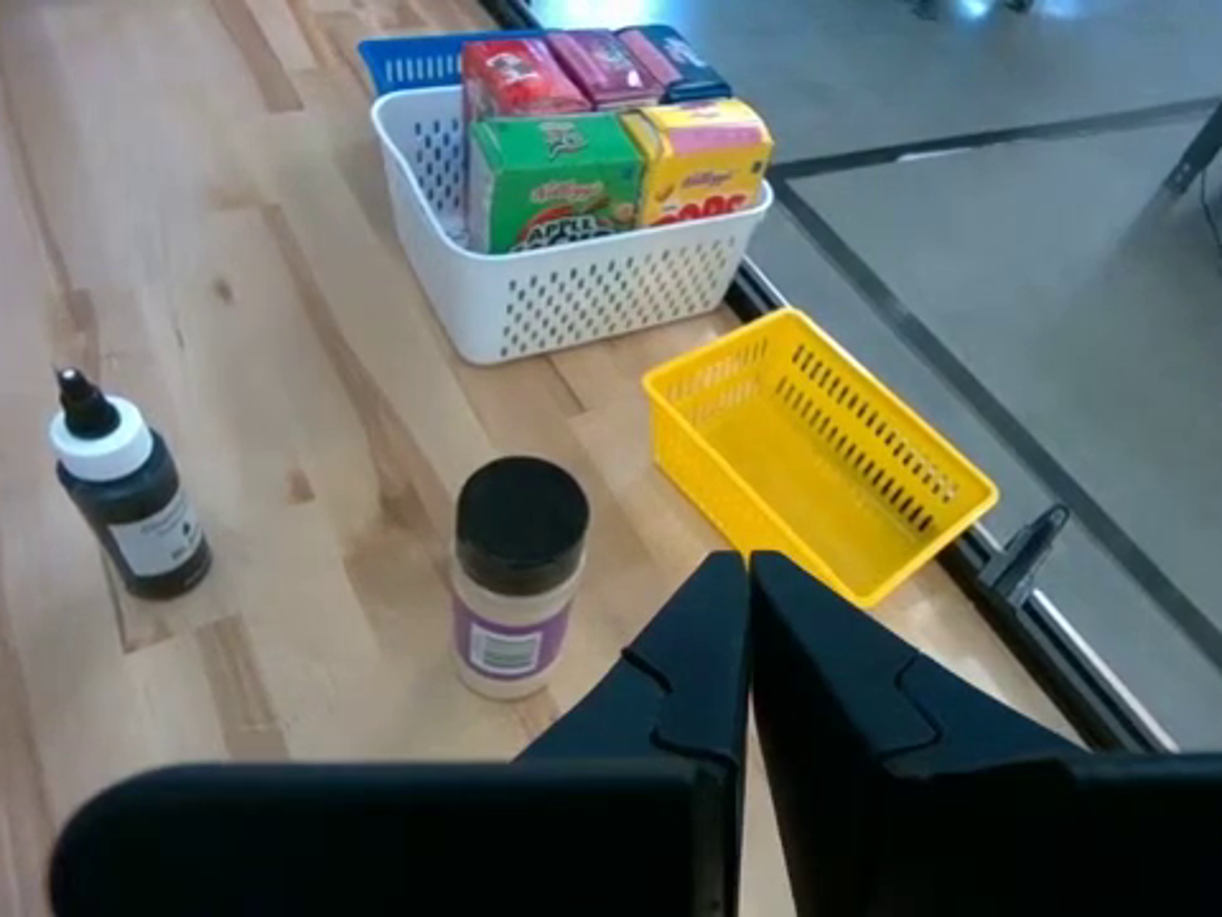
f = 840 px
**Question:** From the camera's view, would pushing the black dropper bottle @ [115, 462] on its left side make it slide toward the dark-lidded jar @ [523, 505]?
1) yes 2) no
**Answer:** 1)

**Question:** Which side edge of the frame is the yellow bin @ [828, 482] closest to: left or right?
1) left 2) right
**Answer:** 2)

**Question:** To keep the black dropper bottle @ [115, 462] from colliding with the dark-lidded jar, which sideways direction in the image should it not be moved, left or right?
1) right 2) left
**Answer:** 1)

